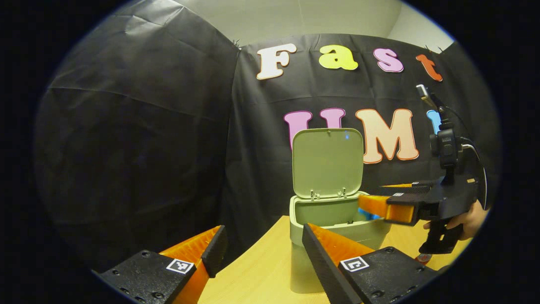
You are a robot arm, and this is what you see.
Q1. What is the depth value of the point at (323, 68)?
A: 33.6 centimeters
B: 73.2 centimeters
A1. B

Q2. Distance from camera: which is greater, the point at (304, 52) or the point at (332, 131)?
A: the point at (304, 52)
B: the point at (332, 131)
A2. A

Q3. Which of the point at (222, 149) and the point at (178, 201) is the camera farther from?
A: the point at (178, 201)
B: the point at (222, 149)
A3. B

